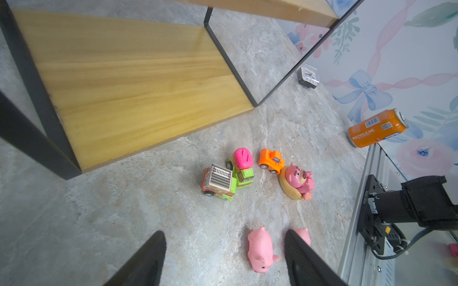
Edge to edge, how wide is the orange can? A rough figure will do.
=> approximately 6 cm
